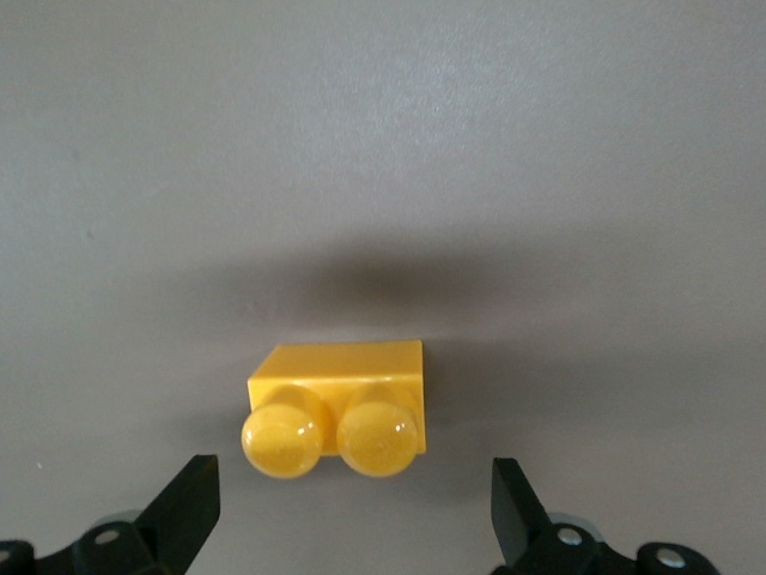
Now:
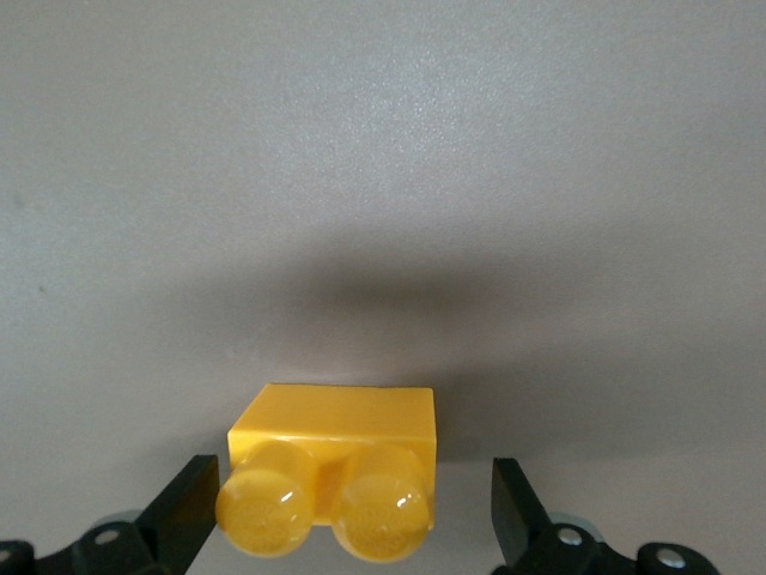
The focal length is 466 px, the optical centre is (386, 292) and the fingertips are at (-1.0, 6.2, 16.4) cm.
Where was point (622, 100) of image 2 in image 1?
[611, 118]
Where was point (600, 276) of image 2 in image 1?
[577, 267]
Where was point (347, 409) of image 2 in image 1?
[350, 358]
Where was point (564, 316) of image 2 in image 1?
[544, 300]
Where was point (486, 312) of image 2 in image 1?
[477, 290]
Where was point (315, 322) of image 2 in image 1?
[322, 297]
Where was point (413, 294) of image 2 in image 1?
[415, 269]
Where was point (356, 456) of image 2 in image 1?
[358, 393]
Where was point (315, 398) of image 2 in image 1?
[322, 352]
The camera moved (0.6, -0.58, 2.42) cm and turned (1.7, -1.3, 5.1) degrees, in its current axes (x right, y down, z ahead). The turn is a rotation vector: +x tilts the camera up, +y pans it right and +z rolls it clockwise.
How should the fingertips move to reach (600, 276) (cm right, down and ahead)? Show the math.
Match in image 1: (577, 267)
Lens distortion: small
Corrected for the turn = (577, 267) rotated by (-1.7, 1.3, -5.1) degrees = (587, 263)
Disparity in x = 587 - 600 = -13 px
Pixels from centre = 587 - 386 = 201 px
Depth = (focal length * move right - pixels from centre * move ahead) / disparity = (466 * 0.6 - 201 * 2.42) / (-13) = (279.6 - 486.42) / (-13) = -206.82 / (-13) = 15.9 cm
Right of the camera = (x - centre x) * depth / focal length = (600 - 386) * 15.9 / 466 = 7.3 cm
Down from the camera = (y - centre y) * depth / focal length = (276 - 292) * 15.9 / 466 = -0.5 cm
Offset = (right, down, depth) - fingertips = (7.3, -0.5, 15.9) - (-1.0, 6.2, 16.4) = (8.3, -6.7, -0.5) cm
Is that point where the fingertips would close? no
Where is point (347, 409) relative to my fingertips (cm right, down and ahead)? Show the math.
Match in image 1: (350, 358)
Lens distortion: small
Corrected for the turn = (350, 358) rotated by (-1.7, 1.3, -5.1) degrees = (367, 375)
Disparity in y = 375 - 409 = -34 px
Pixels from centre = 375 - 292 = 83 px
Depth = (focal length * move down - pixels from centre * move ahead) / disparity = (466 * (-0.58) - 83 * 2.42) / (-34) = (-270.28 - 200.86) / (-34) = -471.14 / (-34) = 13.9 cm
Right of the camera = (x - centre x) * depth / focal length = (347 - 386) * 13.9 / 466 = -1.2 cm
Down from the camera = (y - centre y) * depth / focal length = (409 - 292) * 13.9 / 466 = 3.5 cm
Offset = (right, down, depth) - fingertips = (-1.2, 3.5, 13.9) - (-1.0, 6.2, 16.4) = (-0.2, -2.7, -2.5) cm
Is that point where the fingertips would close? no
